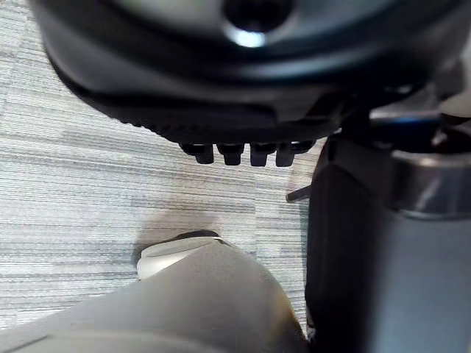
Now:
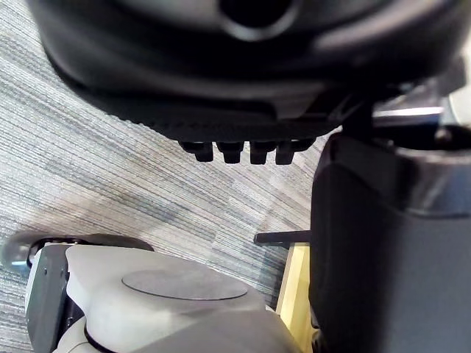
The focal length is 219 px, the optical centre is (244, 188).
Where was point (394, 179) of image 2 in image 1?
on the gripper
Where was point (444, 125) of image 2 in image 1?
moved
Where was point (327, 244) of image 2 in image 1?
on the gripper
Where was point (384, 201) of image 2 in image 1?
on the gripper
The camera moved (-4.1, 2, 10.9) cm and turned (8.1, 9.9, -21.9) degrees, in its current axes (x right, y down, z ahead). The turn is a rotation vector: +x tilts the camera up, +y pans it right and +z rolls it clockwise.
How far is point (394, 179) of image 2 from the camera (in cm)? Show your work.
In image 1: it moves with the camera, so can't triangulate
Depth by eye ≈ 3.6 cm
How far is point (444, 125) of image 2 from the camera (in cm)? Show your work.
In image 1: it moved, so can't triangulate
Depth by eye ≈ 4.2 cm
